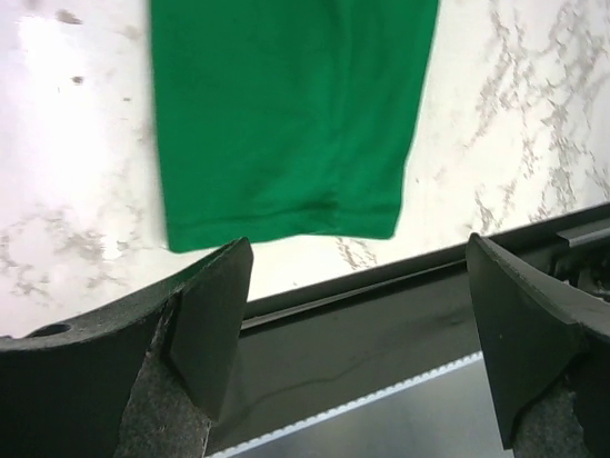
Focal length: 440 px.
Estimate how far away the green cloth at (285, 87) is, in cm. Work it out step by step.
Physical span ≈ 19.0 cm
Opposite edges: (155, 87), (421, 87)
Span in the image = 421 − 155 = 266 px
Depth = focal length × physical span / span in the image = 440 × 19.0 / 266 = 31.4 cm
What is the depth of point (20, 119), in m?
0.246
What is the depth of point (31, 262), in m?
0.275
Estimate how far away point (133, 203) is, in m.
0.289
